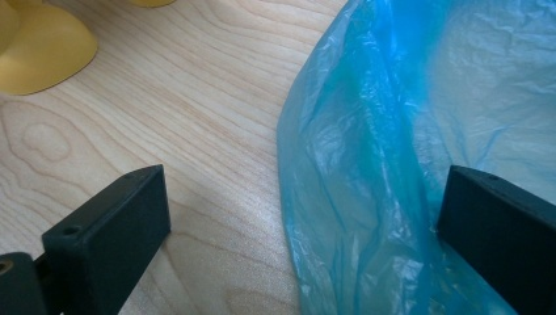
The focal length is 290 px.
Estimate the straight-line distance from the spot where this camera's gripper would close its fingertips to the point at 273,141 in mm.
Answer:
17

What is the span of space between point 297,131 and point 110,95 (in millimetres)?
83

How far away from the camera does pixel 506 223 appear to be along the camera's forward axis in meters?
0.063

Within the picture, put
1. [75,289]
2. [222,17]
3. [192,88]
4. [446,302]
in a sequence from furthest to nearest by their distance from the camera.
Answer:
[222,17] → [192,88] → [446,302] → [75,289]

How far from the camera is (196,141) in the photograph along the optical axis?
114mm

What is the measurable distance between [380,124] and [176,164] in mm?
75

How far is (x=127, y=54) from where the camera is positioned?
0.441ft

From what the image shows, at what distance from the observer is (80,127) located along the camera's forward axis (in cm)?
11.7

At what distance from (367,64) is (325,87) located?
0.051ft

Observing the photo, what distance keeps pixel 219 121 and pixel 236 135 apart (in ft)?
0.033

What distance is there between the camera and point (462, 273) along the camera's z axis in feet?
0.260

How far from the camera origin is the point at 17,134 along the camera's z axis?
0.381ft

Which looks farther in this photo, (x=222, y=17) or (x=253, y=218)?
(x=222, y=17)

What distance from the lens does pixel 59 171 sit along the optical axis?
10.9cm

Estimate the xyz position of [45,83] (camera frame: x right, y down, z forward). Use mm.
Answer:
(-101, -32, 123)

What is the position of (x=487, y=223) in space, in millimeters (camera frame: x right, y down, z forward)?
(50, 16, 68)

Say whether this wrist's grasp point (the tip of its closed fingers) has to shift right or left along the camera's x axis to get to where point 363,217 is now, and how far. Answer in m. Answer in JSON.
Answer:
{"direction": "right", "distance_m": 0.020}

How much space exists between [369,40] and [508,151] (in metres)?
0.071

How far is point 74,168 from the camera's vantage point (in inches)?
4.30

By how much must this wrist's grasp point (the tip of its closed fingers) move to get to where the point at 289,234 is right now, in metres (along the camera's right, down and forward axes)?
(-0.005, 0.020, -0.015)

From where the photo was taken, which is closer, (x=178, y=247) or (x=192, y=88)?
(x=178, y=247)

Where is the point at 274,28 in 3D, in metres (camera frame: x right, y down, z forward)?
(-0.001, -0.064, 0.142)

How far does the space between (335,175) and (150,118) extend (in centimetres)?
7.8

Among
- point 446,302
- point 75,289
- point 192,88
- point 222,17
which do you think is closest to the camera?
point 75,289

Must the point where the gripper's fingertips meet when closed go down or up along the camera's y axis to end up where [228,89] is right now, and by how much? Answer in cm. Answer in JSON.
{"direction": "up", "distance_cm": 3.6}

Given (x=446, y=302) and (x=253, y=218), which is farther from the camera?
(x=253, y=218)

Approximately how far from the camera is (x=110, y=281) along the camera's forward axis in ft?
0.199
